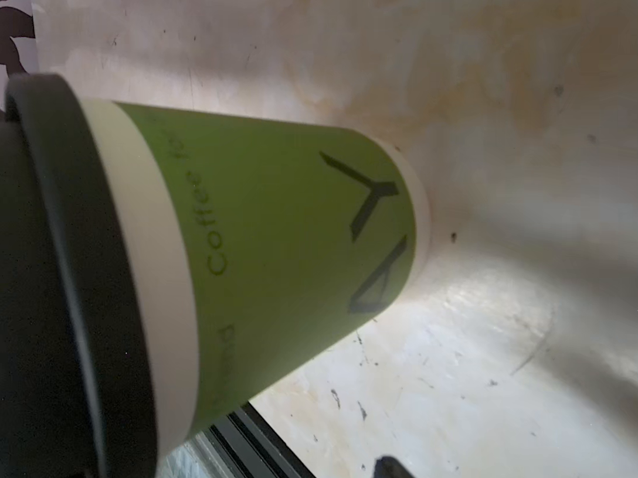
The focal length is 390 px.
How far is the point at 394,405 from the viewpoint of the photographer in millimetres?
161

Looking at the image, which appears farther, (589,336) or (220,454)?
(220,454)

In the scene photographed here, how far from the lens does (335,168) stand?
0.349 ft

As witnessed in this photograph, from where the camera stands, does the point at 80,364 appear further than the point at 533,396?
No

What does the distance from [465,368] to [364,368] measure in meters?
0.04

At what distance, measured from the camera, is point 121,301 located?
59mm

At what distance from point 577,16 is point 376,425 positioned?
0.453ft

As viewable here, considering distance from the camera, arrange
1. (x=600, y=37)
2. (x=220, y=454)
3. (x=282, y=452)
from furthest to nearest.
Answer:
(x=220, y=454) → (x=282, y=452) → (x=600, y=37)

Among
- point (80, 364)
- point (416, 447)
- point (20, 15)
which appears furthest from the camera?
point (20, 15)

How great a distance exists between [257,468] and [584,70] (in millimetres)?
233

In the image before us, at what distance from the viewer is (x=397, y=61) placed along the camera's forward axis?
0.452 ft

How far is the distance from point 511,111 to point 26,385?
0.13 m

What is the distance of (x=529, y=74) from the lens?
0.12m

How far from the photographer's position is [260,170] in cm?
8.8

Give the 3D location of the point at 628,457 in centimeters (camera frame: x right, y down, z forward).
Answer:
(7.3, 5.1, 11.6)

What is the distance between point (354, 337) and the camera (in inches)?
6.64

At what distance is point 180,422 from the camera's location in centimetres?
7.0

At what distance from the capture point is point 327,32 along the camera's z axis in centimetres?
15.4

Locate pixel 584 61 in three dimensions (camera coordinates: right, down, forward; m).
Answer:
(0.058, -0.038, 0.109)

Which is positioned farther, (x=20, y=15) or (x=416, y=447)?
(x=20, y=15)

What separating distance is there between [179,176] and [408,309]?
10.2 centimetres

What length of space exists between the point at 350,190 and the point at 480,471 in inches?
3.93

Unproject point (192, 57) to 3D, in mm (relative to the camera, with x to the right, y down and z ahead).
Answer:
(-72, -97, 217)
